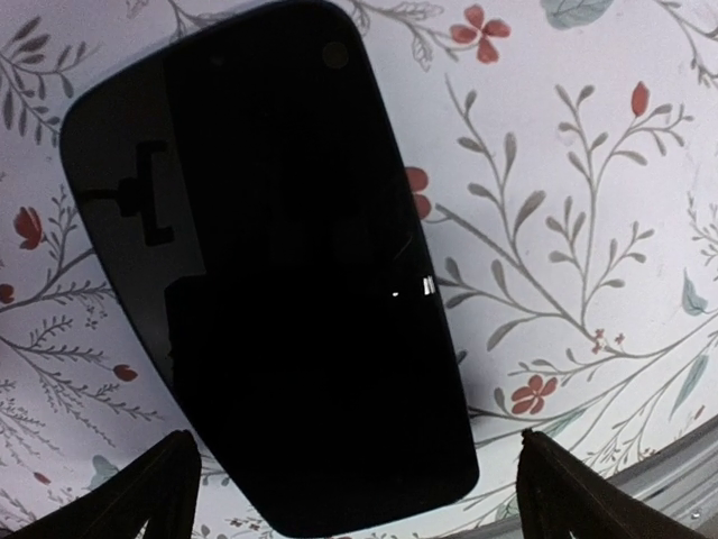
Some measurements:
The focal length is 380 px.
what's the real distance the surface at (227, 40) to the surface at (564, 268)
Use centimetres. No need to be exact.
=> About 10 centimetres.
Depth to the surface at (564, 268), please. Use centimetres. No need to be exact.
=> About 10 centimetres.
Quick one: depth of the surface at (227, 40) (centimetres)? No need to be exact.
=> About 7 centimetres.
I want to know how far the surface at (314, 67) is from the camera. Use centimetres. No need to be exact.
=> About 7 centimetres.
